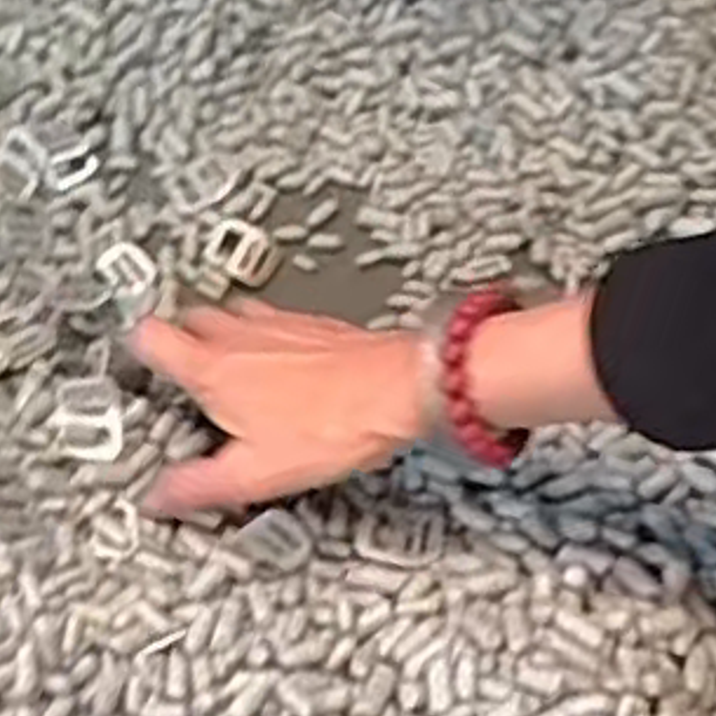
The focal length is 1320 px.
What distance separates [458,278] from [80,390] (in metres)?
0.190

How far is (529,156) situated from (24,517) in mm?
292

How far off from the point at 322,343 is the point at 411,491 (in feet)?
0.281

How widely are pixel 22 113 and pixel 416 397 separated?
0.984 ft

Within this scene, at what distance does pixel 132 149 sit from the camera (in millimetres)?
640

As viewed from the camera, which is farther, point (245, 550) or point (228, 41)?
point (228, 41)

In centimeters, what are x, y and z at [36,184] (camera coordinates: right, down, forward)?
(-15.1, -8.2, 61.3)

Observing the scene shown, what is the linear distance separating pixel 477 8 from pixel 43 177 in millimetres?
232

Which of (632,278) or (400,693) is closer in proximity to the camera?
(632,278)

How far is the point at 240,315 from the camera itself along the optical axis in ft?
1.743

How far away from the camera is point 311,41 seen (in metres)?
0.670

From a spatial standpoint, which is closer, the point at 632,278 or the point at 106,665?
the point at 632,278

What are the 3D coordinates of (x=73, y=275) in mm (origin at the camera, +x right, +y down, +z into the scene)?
(-128, -37, 591)

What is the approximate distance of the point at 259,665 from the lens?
482 mm

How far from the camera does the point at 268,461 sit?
47.8 cm

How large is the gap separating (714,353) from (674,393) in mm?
17

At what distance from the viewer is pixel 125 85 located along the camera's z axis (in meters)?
0.656

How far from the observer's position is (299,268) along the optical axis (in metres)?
0.621

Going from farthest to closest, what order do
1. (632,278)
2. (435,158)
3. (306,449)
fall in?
(435,158)
(306,449)
(632,278)

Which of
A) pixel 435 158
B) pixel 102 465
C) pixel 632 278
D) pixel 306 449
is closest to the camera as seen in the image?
pixel 632 278

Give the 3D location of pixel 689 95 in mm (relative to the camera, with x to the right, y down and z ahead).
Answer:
(151, -120, 629)

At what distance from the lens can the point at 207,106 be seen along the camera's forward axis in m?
0.649

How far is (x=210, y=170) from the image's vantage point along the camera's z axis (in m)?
0.629
